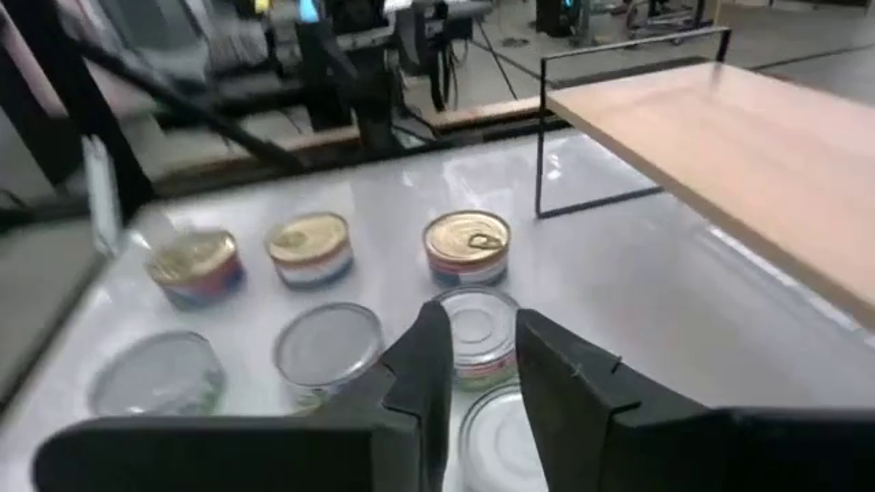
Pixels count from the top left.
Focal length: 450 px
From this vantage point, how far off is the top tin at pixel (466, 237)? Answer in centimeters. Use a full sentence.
The top tin at pixel (466, 237) lies at roughly 43.5 centimeters from the camera.
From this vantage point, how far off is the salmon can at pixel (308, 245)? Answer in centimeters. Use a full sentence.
The salmon can at pixel (308, 245) lies at roughly 45.4 centimeters from the camera.
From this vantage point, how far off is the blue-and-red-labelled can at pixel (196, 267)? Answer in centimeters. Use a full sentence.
The blue-and-red-labelled can at pixel (196, 267) lies at roughly 44.0 centimeters from the camera.
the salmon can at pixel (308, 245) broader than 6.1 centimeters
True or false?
True
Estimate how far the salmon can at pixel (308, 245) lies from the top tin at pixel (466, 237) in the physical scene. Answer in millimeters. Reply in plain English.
Straight-line distance, the top tin at pixel (466, 237) to the salmon can at pixel (308, 245): 163 millimeters.
